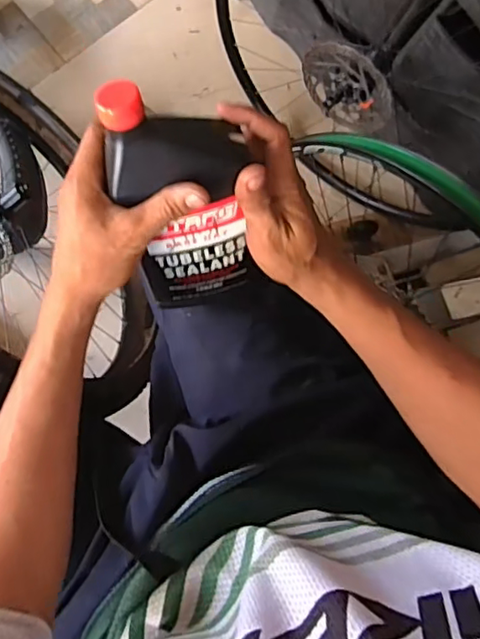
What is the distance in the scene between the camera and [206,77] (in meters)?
1.11

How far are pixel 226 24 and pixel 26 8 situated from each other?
47.7 cm

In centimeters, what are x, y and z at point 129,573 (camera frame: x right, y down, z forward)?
(-9.8, 19.4, 52.0)

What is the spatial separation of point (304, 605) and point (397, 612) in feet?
0.15

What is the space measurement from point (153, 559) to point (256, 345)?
199 mm

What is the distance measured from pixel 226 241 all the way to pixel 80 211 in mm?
129

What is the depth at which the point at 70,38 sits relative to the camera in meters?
1.10

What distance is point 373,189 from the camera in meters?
1.08

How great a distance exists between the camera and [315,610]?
34.1 cm

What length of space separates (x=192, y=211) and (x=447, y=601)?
247mm

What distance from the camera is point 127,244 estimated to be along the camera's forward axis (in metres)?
0.39

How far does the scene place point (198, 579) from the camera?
46.0 centimetres

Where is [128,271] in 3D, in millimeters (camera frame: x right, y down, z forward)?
(-83, -39, 409)

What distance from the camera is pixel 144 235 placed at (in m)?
0.40

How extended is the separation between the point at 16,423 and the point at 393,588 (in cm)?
24.4

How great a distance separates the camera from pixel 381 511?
1.775 feet

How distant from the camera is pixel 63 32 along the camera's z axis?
43.10 inches

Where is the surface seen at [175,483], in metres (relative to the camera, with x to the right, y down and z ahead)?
(-0.065, 0.133, 0.552)
